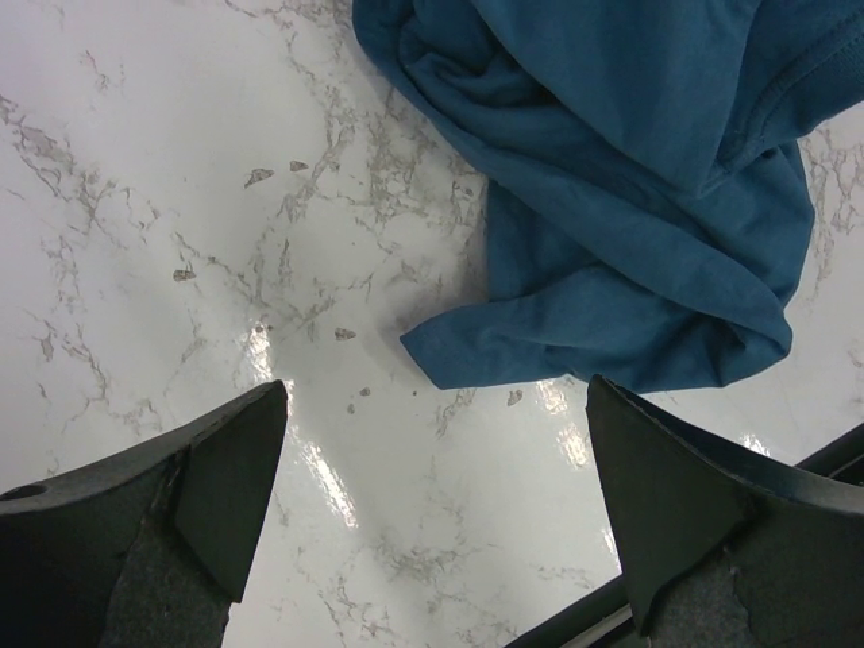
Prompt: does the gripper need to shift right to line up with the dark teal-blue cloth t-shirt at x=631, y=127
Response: yes

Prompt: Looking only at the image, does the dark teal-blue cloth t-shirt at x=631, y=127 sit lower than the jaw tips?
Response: no

